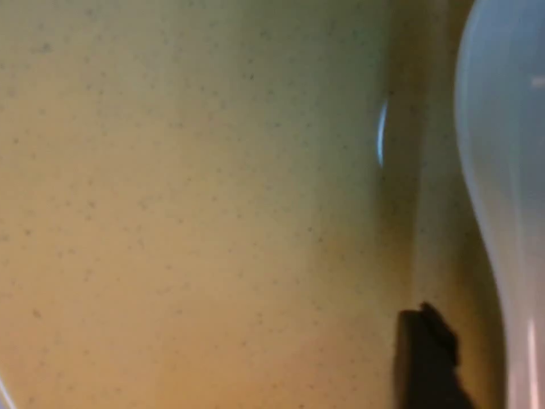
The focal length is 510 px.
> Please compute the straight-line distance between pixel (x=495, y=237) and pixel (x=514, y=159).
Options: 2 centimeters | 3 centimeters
2 centimeters
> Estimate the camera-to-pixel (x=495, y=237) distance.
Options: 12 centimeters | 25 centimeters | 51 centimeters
12 centimeters
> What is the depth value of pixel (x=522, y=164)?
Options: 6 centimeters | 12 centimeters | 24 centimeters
12 centimeters
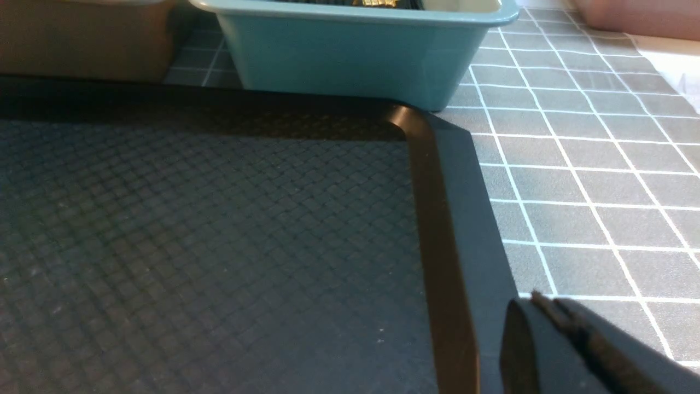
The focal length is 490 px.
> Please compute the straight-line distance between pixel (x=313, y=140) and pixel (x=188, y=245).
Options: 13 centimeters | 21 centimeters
13 centimeters
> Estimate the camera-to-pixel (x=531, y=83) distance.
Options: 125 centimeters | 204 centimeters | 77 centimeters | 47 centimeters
47 centimeters
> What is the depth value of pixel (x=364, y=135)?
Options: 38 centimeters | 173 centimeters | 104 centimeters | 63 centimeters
38 centimeters
